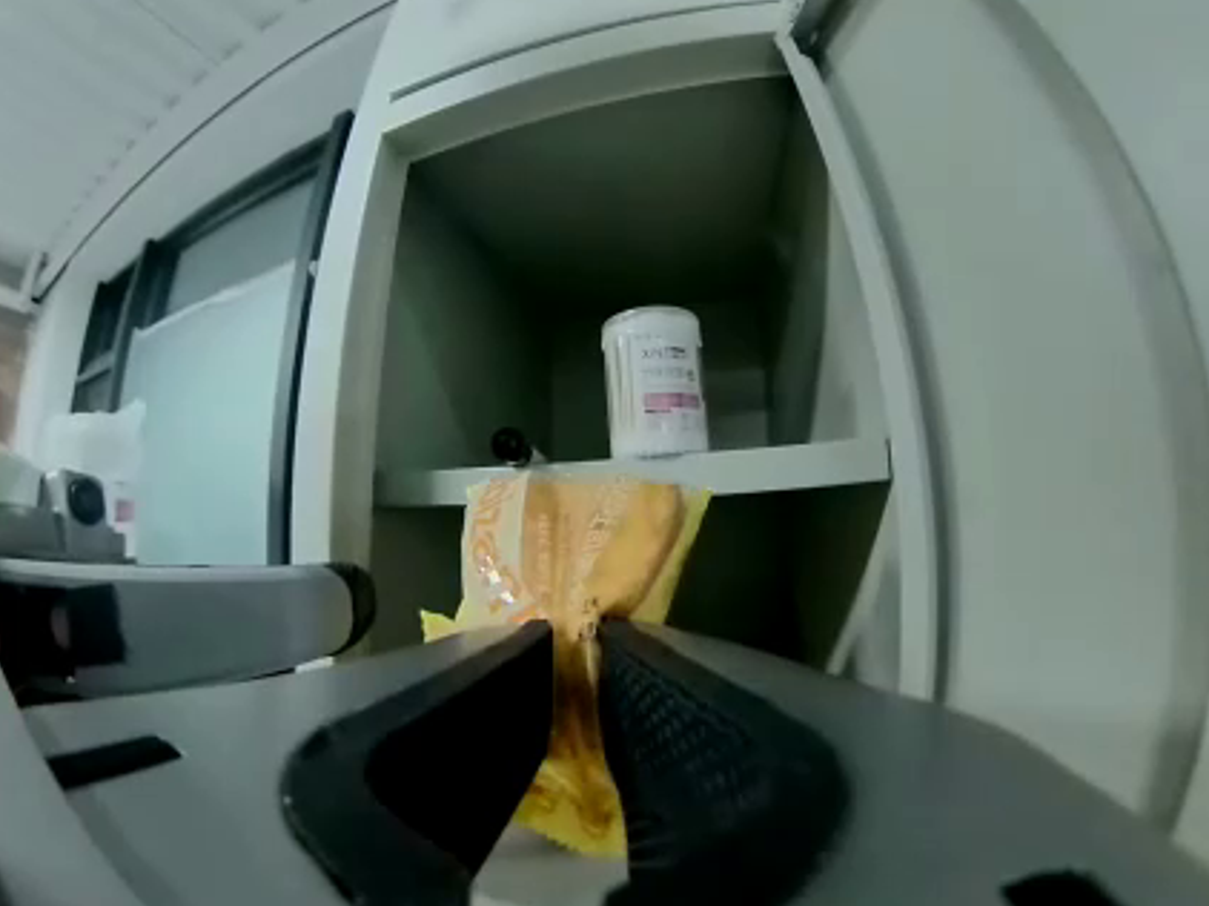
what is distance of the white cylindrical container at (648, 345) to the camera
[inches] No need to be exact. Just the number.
9
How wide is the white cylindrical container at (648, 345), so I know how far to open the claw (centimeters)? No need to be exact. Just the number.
5
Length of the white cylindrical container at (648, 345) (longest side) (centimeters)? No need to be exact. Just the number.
8
